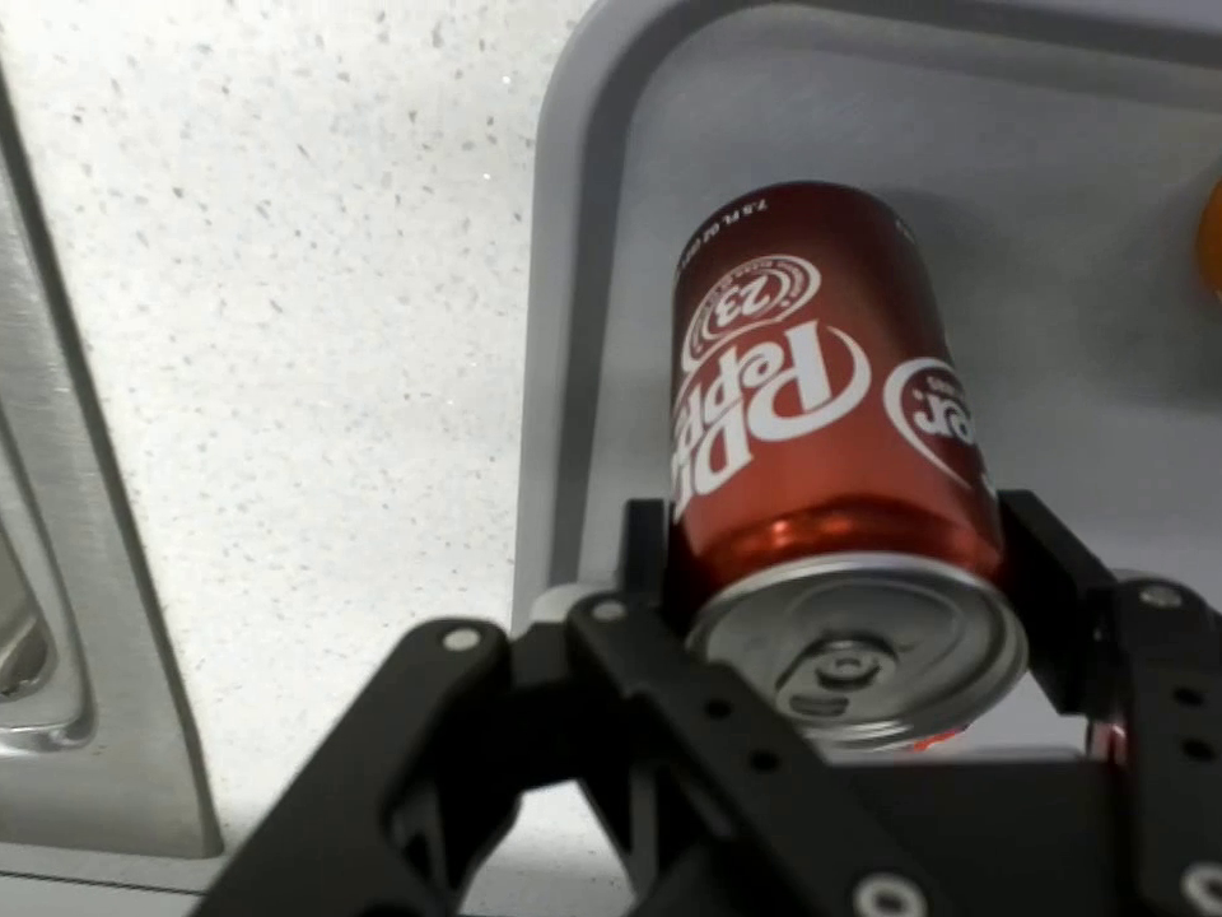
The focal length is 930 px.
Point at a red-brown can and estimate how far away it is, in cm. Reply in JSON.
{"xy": [833, 575], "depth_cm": 13.1}
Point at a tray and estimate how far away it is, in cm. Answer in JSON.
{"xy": [1041, 119], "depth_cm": 22.2}
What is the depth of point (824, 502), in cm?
13.5
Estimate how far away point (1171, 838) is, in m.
0.074
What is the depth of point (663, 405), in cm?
27.5
